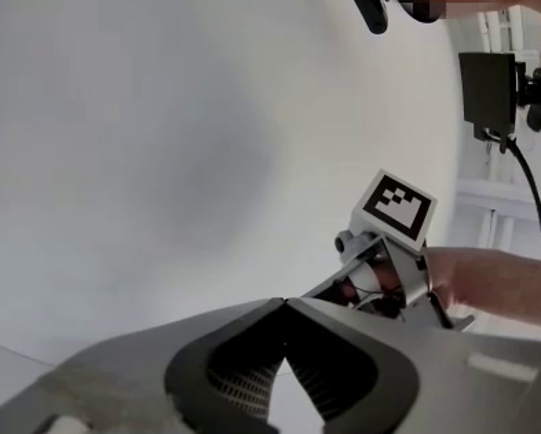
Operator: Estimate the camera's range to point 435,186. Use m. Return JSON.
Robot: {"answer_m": 0.87}
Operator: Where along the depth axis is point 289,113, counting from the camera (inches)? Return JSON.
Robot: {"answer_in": 11}
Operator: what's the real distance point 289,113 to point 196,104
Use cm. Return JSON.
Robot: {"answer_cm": 14}
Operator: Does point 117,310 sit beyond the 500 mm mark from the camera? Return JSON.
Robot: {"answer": false}
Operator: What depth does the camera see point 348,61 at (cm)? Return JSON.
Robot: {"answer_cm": 34}
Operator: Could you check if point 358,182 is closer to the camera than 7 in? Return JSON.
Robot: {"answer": false}
